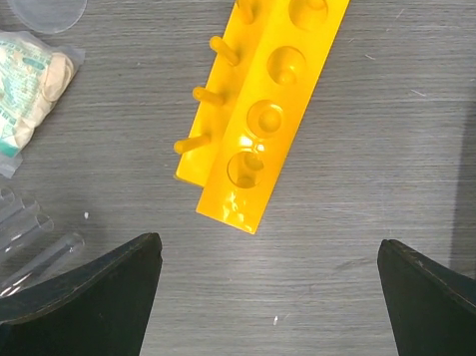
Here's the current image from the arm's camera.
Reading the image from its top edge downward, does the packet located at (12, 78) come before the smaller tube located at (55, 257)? Yes
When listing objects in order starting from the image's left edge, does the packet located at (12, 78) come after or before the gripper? Before
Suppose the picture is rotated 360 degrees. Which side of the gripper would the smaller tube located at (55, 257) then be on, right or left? Left
